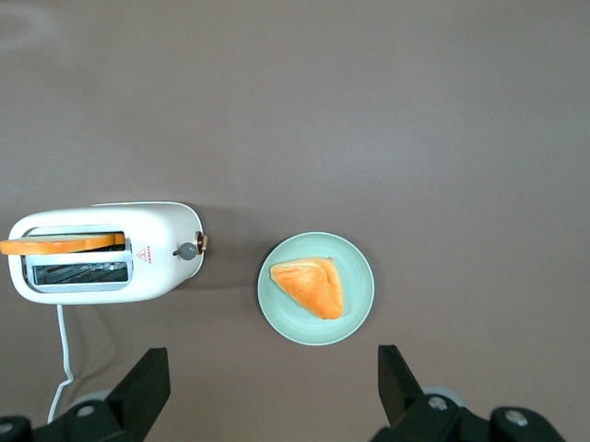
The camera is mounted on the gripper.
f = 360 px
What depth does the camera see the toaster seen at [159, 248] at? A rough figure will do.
about 47 centimetres
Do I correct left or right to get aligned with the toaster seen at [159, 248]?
left
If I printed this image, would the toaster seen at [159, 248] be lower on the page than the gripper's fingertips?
no
